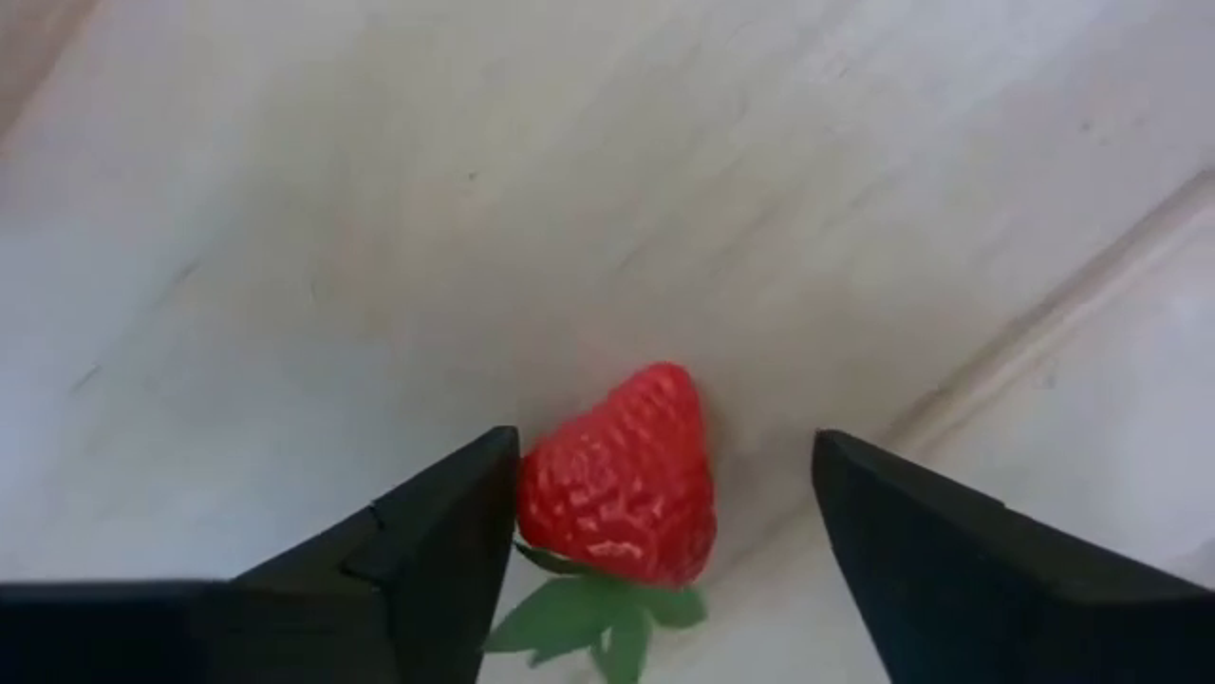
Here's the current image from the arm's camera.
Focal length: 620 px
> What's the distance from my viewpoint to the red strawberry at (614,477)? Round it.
Looks like 0.09 meters.
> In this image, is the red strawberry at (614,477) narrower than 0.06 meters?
Yes.
